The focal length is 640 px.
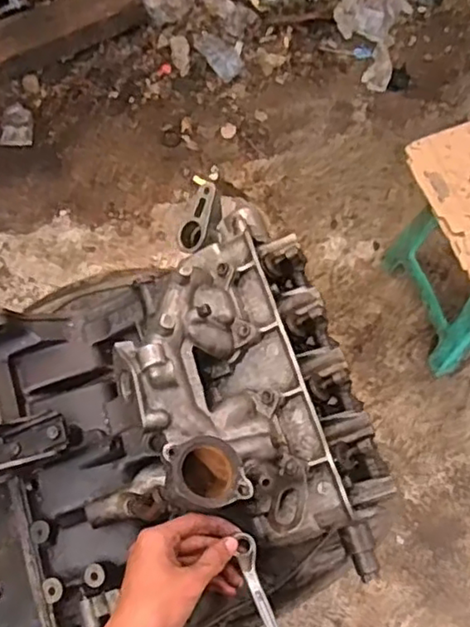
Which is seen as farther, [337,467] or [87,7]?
[87,7]

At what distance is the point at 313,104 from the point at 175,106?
34.9 cm

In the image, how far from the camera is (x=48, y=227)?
156.8 centimetres

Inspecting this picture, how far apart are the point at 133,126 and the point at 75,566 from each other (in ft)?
4.21

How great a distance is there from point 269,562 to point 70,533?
0.922 feet

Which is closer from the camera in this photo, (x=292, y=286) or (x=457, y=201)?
(x=292, y=286)

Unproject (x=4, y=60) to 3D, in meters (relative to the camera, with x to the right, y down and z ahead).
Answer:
(-0.578, -0.627, 1.660)

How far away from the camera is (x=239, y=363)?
655 millimetres

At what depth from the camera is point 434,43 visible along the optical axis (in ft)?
5.74

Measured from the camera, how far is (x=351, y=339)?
4.891 feet

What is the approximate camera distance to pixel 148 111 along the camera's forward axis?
5.540ft

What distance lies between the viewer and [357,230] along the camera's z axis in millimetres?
1614

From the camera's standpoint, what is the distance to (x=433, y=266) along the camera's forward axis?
1565 mm

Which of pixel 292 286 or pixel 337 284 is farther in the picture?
pixel 337 284

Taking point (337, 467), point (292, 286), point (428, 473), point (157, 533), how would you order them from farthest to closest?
point (428, 473) > point (292, 286) > point (337, 467) > point (157, 533)

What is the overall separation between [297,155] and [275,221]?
177 mm

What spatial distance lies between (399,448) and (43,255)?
3.110 ft

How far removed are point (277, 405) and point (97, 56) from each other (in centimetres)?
136.6

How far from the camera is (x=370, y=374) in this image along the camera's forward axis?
1442 millimetres

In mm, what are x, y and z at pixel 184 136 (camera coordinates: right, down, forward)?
(-129, -439, 1665)

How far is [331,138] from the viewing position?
65.66 inches

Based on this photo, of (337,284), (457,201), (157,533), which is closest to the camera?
(157,533)

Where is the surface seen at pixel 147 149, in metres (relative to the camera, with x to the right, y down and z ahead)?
(-0.221, -0.407, 1.660)
